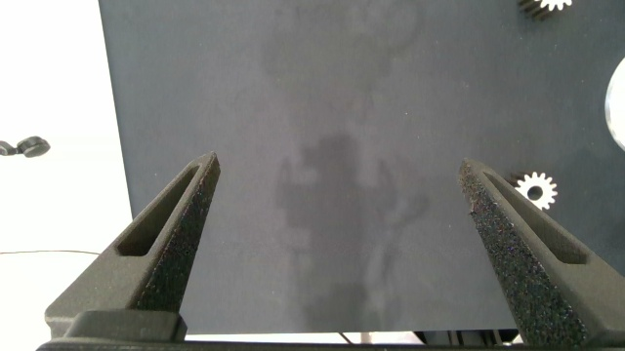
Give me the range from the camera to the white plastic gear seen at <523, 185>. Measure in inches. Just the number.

12.1

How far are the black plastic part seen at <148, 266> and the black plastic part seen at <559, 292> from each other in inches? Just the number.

3.7

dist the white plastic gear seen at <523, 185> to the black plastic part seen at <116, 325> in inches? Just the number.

13.7

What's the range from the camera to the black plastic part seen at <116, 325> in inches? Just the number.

2.4

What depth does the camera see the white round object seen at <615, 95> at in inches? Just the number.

12.2

